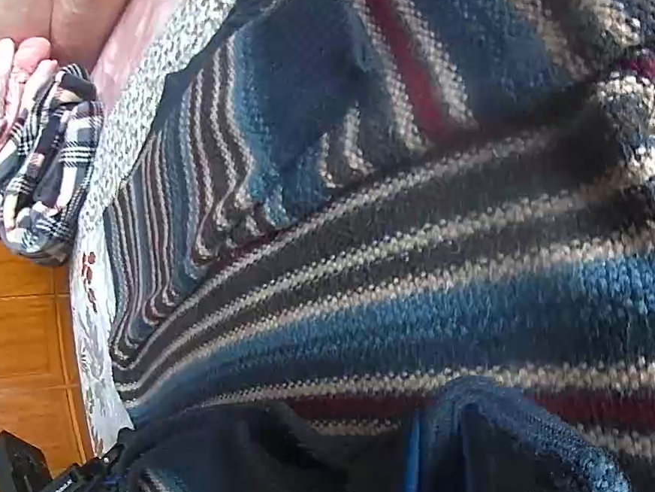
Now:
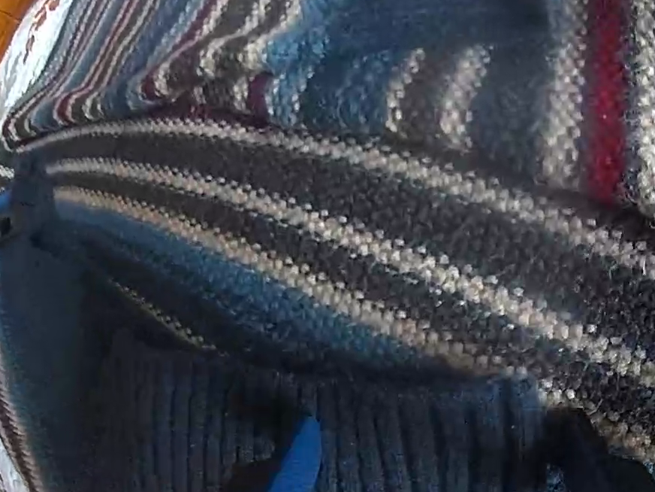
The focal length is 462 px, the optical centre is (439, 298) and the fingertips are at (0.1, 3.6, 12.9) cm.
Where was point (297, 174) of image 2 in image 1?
[307, 247]
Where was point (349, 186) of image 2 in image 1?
[336, 232]
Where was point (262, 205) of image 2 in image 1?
[300, 278]
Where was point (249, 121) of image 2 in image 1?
[267, 239]
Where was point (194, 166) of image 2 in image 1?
[252, 285]
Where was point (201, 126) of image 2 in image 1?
[243, 261]
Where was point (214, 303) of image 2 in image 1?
[304, 353]
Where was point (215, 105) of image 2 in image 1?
[242, 243]
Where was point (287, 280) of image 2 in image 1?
[333, 308]
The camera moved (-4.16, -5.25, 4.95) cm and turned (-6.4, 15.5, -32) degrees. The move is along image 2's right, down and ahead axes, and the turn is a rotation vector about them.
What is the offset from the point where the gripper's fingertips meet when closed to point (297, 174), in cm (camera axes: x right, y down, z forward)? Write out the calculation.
Same point in image 1: (307, 247)
Lens distortion: small
With the camera's turn undone = (307, 247) rotated by (6.4, -15.5, 32) degrees = (230, 78)
Shift in y = 78 - 174 = -96 px
Pixels from centre = 78 - 298 = -220 px
Depth = (focal length * move down - pixels from centre * move ahead) / shift = (462 * (-5.25) - (-220) * 4.95) / (-96) = (-2425.5 - (-1089)) / (-96) = -1336.5 / (-96) = 13.9 cm
Right of the camera: about -4.6 cm
Down from the camera: about -4.0 cm
Offset = (right, down, depth) - fingertips = (-4.6, -4.0, 13.9) - (0.1, 3.6, 12.9) = (-4.7, -7.6, 1.0) cm
If I closed now, would that point be between the fingertips? no
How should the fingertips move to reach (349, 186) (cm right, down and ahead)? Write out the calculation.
Same point in image 1: (336, 232)
Lens distortion: small
With the camera's turn undone = (336, 232) rotated by (6.4, -15.5, 32) degrees = (269, 85)
Shift in y = 85 - 186 = -101 px
Pixels from centre = 85 - 298 = -213 px
Depth = (focal length * move down - pixels from centre * move ahead) / shift = (462 * (-5.25) - (-213) * 4.95) / (-101) = (-2425.5 - (-1054.35)) / (-101) = -1371.15 / (-101) = 13.6 cm
Right of the camera: about -2.8 cm
Down from the camera: about -3.4 cm
Offset = (right, down, depth) - fingertips = (-2.8, -3.4, 13.6) - (0.1, 3.6, 12.9) = (-2.9, -7.0, 0.7) cm
If I closed now, would that point be between the fingertips? no
